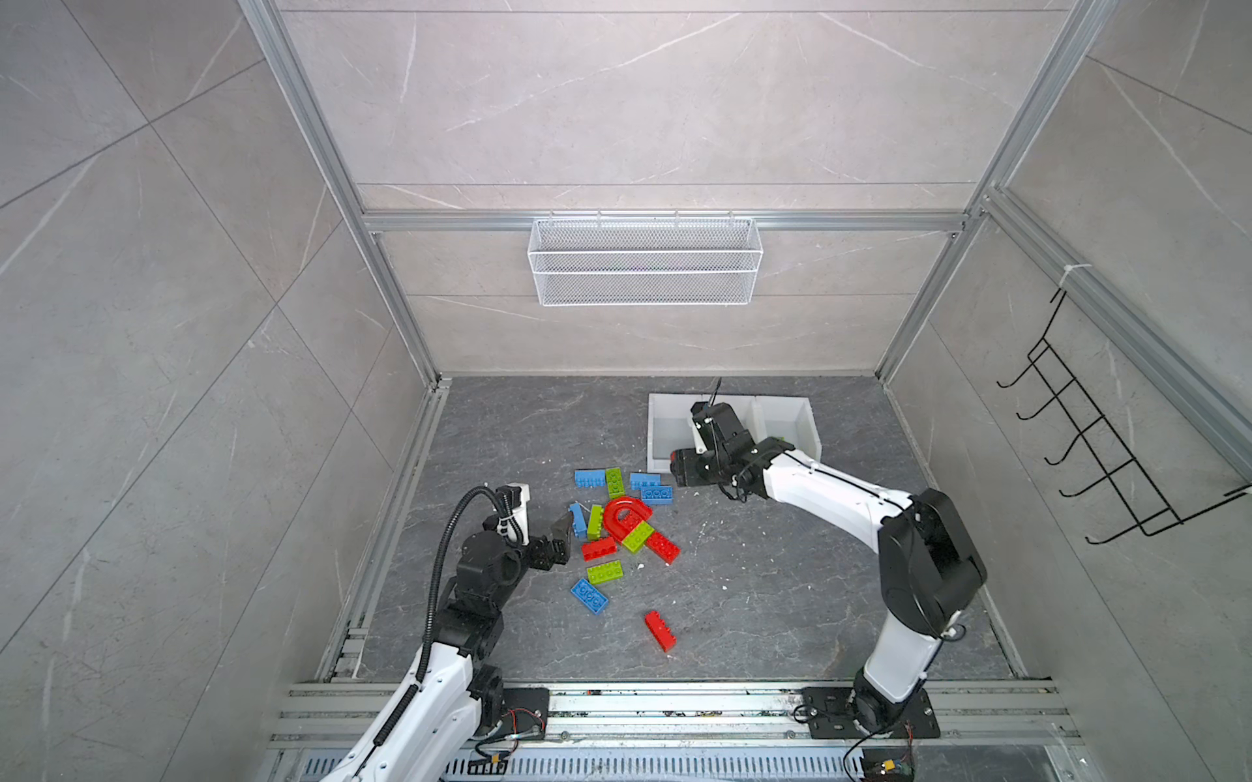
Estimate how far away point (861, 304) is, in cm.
111.1
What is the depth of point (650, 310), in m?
1.129
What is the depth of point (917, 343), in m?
1.162
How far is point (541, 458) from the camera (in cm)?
106.8
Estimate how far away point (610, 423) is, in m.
1.136
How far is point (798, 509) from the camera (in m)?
0.990
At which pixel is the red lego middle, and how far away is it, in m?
(667, 550), 0.915 m
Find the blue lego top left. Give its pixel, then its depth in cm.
(585, 477), 100.6 cm
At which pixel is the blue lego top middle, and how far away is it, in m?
(637, 480), 0.996 m
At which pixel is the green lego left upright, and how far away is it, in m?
(595, 524), 0.938 m
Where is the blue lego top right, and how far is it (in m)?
(653, 495), 0.987 m
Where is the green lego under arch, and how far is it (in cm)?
(638, 537), 93.0 cm
